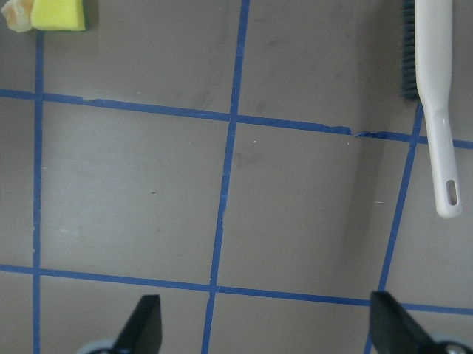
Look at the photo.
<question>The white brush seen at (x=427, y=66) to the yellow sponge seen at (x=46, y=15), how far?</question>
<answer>43.3 cm</answer>
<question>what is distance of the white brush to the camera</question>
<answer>37.7 cm</answer>
